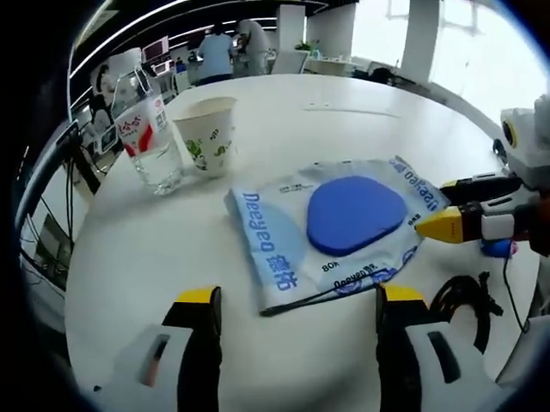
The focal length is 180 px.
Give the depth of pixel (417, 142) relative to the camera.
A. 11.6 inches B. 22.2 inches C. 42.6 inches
A

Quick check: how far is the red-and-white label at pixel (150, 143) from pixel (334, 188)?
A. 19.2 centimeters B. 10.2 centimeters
A

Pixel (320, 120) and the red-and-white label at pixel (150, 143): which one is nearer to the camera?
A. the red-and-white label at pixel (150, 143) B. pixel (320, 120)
A

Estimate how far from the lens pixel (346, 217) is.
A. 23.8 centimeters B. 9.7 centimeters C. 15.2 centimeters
C

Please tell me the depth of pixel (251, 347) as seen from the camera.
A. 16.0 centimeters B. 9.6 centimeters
B

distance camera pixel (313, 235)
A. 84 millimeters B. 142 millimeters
B

